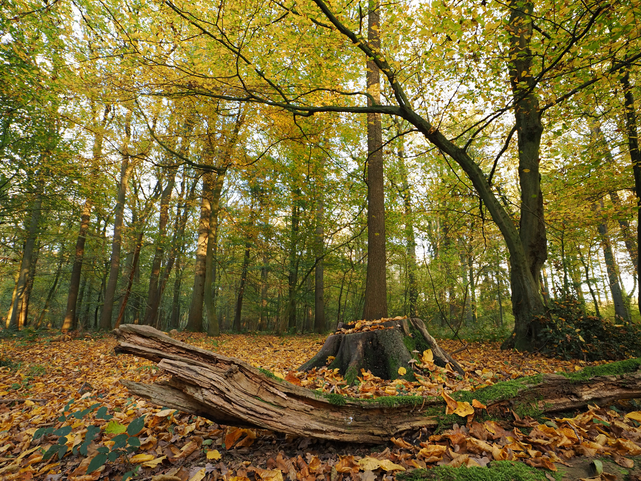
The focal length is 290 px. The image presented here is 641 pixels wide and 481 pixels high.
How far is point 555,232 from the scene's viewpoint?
8.88 metres

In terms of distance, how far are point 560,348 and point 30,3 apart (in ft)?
48.4

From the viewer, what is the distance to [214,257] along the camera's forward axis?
14268mm

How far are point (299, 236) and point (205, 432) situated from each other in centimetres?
1040

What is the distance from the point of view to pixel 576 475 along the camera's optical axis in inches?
66.3

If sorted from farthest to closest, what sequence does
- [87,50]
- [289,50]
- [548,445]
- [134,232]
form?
[134,232]
[87,50]
[289,50]
[548,445]

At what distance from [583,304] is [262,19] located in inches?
343

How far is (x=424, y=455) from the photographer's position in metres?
1.91

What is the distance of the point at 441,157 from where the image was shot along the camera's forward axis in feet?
27.5

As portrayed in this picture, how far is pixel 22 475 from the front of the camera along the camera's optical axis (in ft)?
7.03

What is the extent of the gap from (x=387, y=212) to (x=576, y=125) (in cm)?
574

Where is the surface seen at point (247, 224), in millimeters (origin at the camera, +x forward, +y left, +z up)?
(12432, 3105, 686)

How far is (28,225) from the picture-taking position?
11459mm

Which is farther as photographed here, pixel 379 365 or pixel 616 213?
pixel 616 213

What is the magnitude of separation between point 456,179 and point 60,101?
523 inches

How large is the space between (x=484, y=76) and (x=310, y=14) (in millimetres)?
3727

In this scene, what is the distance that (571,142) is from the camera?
12.9 m

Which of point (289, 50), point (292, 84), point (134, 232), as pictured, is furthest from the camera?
point (134, 232)

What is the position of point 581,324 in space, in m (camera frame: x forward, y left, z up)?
(5.69, -4.99, -1.60)

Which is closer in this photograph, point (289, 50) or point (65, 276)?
point (289, 50)

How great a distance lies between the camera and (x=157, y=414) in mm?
2708

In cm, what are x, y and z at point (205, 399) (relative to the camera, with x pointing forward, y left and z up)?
(188, 74, -102)

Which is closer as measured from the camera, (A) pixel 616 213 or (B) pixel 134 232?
(A) pixel 616 213
